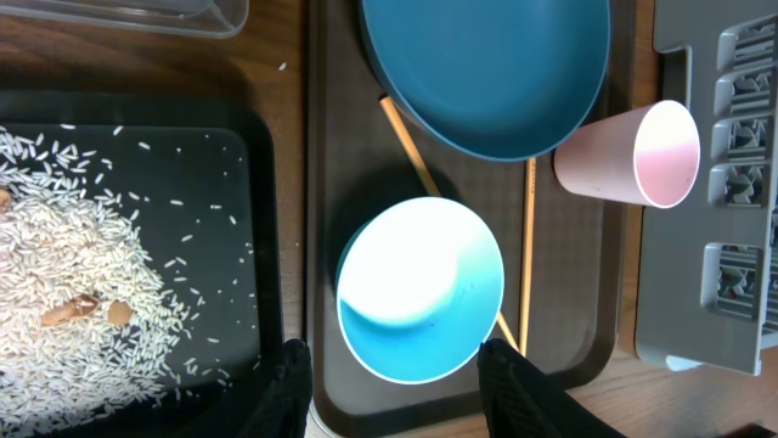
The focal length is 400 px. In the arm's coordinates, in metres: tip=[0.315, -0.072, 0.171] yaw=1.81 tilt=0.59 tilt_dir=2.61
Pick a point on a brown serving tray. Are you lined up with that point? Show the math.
Brown serving tray: at (362, 178)
Where the gripper would land: (277, 262)
Offset right in the image ≈ 0.061 m
Offset up in the image ≈ 0.054 m
Image right, in the arm's axes = (cos(yaw), sin(yaw)) = (cos(1.81), sin(1.81)) = (-0.237, 0.972)
Image up, in the arm's axes = (-sin(yaw), cos(yaw)) = (-0.972, -0.237)
Move = offset right * image right + offset up * image up = 0.061 * (-0.237, 0.972) + 0.054 * (-0.972, -0.237) = (-0.067, 0.046) m
Goal = tip + move = (0.315, -0.072) + (-0.067, 0.046) = (0.248, -0.026) m
Distance to move = sqrt((-0.067)^2 + 0.046^2) = 0.081 m
Lined up (within 0.02 m)? 0.081 >= 0.02, so no
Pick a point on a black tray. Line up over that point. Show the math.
Black tray: at (220, 134)
Where the gripper would land: (277, 262)
Offset right in the image ≈ -0.032 m
Offset up in the image ≈ 0.079 m
Image right, in the arm's axes = (cos(yaw), sin(yaw)) = (cos(1.81), sin(1.81)) = (-0.237, 0.972)
Image up, in the arm's axes = (-sin(yaw), cos(yaw)) = (-0.972, -0.237)
Move = offset right * image right + offset up * image up = -0.032 * (-0.237, 0.972) + 0.079 * (-0.972, -0.237) = (-0.069, -0.050) m
Goal = tip + move = (0.315, -0.072) + (-0.069, -0.050) = (0.246, -0.122) m
Distance to move = sqrt((-0.069)^2 + (-0.050)^2) = 0.085 m
Already lined up (within 0.02 m)? 0.085 >= 0.02, so no
